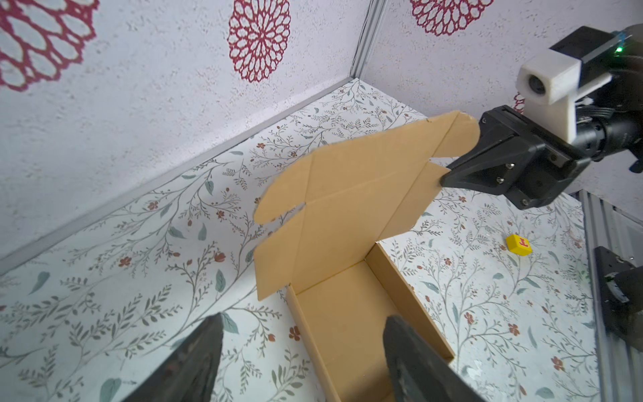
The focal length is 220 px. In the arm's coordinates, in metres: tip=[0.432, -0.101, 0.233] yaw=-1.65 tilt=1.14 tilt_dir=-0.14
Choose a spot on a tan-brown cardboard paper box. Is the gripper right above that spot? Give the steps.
Tan-brown cardboard paper box: at (365, 185)
Where the gripper would land: (279, 365)
Offset right in the picture ~ 0.055 m
Offset up in the picture ~ 0.107 m
Picture right, in the arm's axes = (cos(yaw), sin(yaw)) = (cos(-1.65), sin(-1.65)) = (-0.079, -0.997)
Picture up, in the arm's axes = (-sin(yaw), cos(yaw)) = (0.997, -0.079)
Move = offset right * picture right + offset up * picture up = 0.055 * (-0.079, -0.997) + 0.107 * (0.997, -0.079) = (0.102, -0.063) m
Goal = tip + move = (0.432, -0.101) + (0.102, -0.063) = (0.534, -0.164) m
Distance to move = sqrt(0.102**2 + (-0.063)**2) = 0.120 m
Lined up (within 0.02 m)? 0.120 >= 0.02, so no
